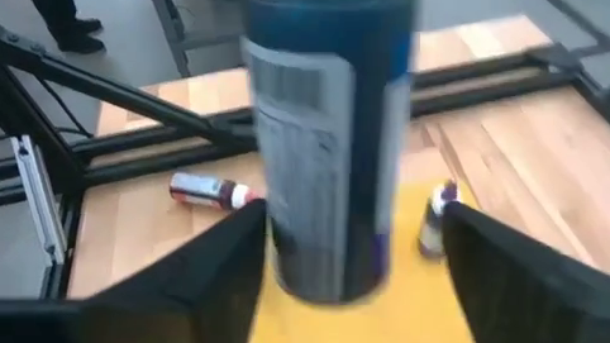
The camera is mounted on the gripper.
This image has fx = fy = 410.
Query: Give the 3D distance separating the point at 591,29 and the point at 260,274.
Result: The 3D distance between the point at 591,29 and the point at 260,274 comes to 2.577 metres.
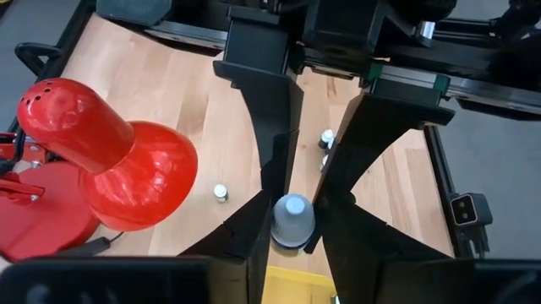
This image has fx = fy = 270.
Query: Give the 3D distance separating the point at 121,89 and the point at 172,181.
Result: The 3D distance between the point at 121,89 and the point at 172,181 comes to 0.359 metres.
